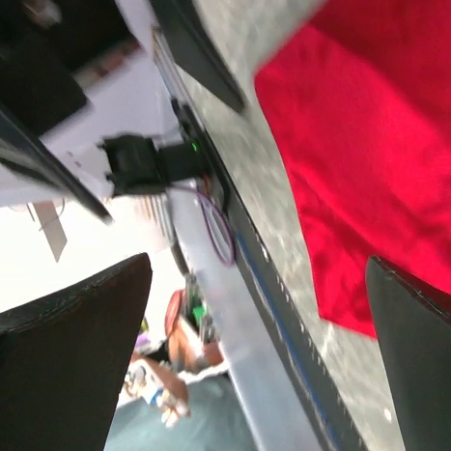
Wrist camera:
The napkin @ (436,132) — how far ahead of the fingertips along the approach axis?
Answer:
0.075 metres
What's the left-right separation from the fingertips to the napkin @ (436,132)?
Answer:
Right: 0.089 metres
